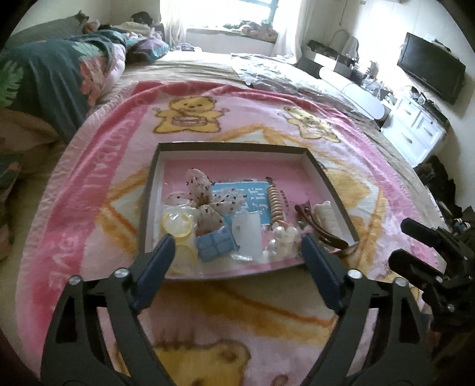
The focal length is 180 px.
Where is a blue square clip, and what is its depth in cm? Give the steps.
Pixel: (215, 241)
Edges: (210, 232), (220, 256)
Span in the image = sqrt((220 - 210)^2 + (256 - 232)^2) = 26 px
Actual span: about 3.0 cm
Depth = focal length * actual span / span in the image = 180 * 3.0 / 26 = 20.8 cm
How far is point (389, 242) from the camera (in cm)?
28.1
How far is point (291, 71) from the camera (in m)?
1.210
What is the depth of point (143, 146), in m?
0.336
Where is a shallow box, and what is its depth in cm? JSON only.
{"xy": [316, 180], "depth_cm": 33.8}
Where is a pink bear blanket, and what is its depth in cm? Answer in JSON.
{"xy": [237, 311], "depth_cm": 17.7}
